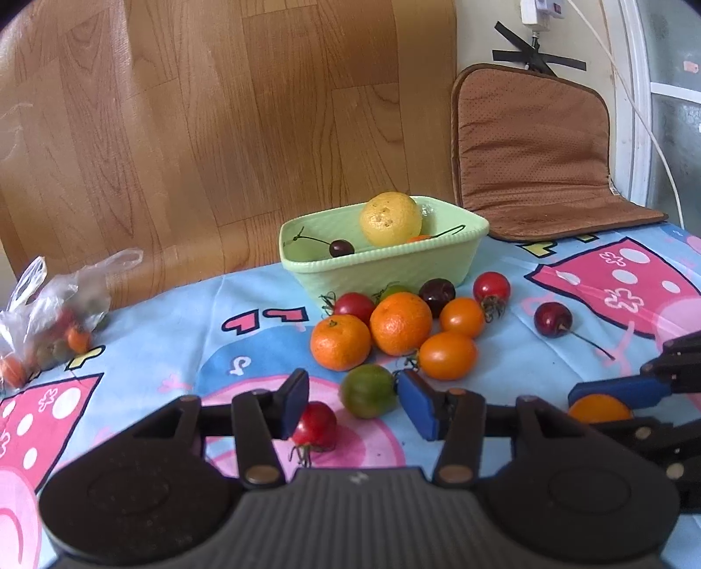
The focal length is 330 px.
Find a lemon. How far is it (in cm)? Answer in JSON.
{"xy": [391, 218], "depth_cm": 32.2}
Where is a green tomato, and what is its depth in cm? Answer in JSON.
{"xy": [368, 390], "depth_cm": 16.0}
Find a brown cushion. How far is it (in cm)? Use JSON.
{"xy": [535, 153], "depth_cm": 42.1}
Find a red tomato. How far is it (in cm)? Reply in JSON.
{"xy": [314, 427], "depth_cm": 14.7}
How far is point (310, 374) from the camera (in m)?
0.206
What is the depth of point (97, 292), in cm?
29.7
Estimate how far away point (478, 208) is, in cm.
43.2
